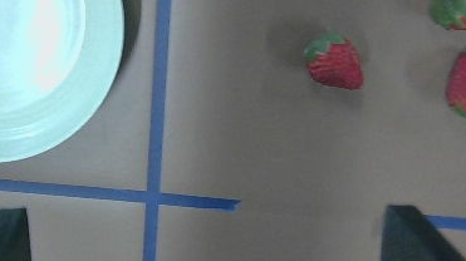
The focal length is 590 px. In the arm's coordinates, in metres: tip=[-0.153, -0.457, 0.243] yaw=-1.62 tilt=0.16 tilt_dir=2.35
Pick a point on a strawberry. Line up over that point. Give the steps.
Strawberry: at (332, 55)
Where the gripper would land: (225, 23)
Error right in the picture ≈ 0.065 m
Error up in the picture ≈ -0.014 m
Picture right, in the arm's axes = (cos(yaw), sin(yaw)) = (cos(-1.62), sin(-1.62)) = (-0.049, -0.999)
Picture up, in the arm's axes = (-sin(yaw), cos(yaw)) = (0.999, -0.049)
Move = error right * picture right + error up * picture up = 0.065 * (-0.049, -0.999) + (-0.014) * (0.999, -0.049) = (-0.017, -0.064) m
New position = tip + move = (-0.153, -0.457) + (-0.017, -0.064) = (-0.170, -0.521) m
Distance to move = sqrt((-0.017)^2 + (-0.064)^2) = 0.066 m
Lined up before the move (within 0.02 m)? 0.066 >= 0.02, so no
